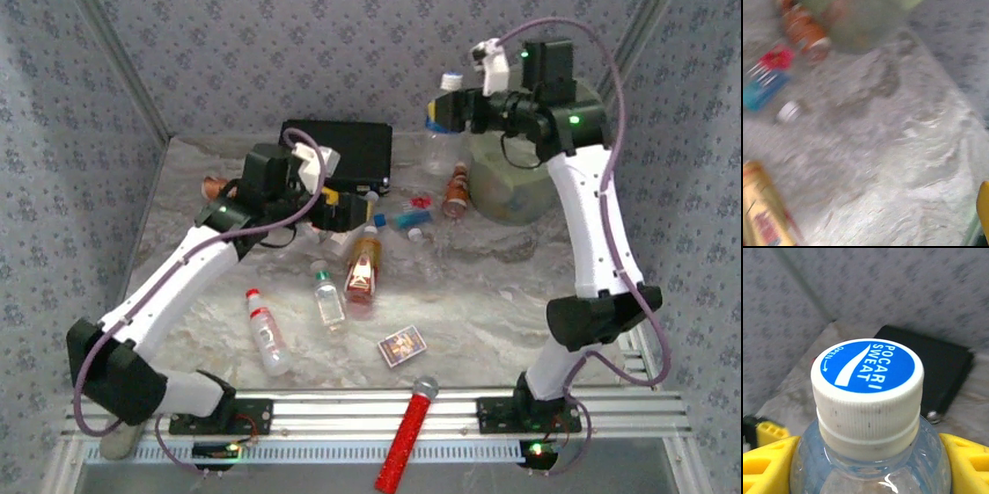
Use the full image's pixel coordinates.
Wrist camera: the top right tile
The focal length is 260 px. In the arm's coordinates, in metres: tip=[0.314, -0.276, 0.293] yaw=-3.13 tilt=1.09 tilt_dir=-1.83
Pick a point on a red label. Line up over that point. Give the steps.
Red label: pixel (758, 218)
Going straight down, the gripper lands at: (748, 238)
Gap right in the picture ≈ 0.005 m
Gap up in the picture ≈ 0.018 m
Picture right, in the arm's axes = (cos(yaw), sin(yaw)) = (cos(-3.13), sin(-3.13)) = (-1.000, -0.012)
Picture up, in the arm's axes = (-sin(yaw), cos(yaw)) = (0.012, -1.000)
Move = gap right × picture right + gap up × picture up = 0.005 × (-1.000, -0.012) + 0.018 × (0.012, -1.000) = (-0.005, -0.018) m
New position = tip + move = (0.314, -0.276) + (-0.005, -0.018) = (0.309, -0.294) m
Length of the move = √((-0.005)² + (-0.018)²) = 0.019 m
Lined up before the move (within 0.02 m)? 0.019 < 0.02, so yes
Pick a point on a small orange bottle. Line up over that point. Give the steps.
Small orange bottle: pixel (802, 25)
Going straight down, the gripper lands at: (748, 238)
Gap right in the picture ≈ 0.023 m
Gap up in the picture ≈ 0.312 m
Picture right, in the arm's axes = (cos(yaw), sin(yaw)) = (cos(-3.13), sin(-3.13)) = (-1.000, -0.012)
Picture up, in the arm's axes = (-sin(yaw), cos(yaw)) = (0.012, -1.000)
Move = gap right × picture right + gap up × picture up = 0.023 × (-1.000, -0.012) + 0.312 × (0.012, -1.000) = (-0.019, -0.312) m
New position = tip + move = (0.314, -0.276) + (-0.019, -0.312) = (0.295, -0.588) m
Length of the move = √((-0.019)² + (-0.312)²) = 0.313 m
Lined up before the move (within 0.02 m)? 0.313 ≥ 0.02, so no
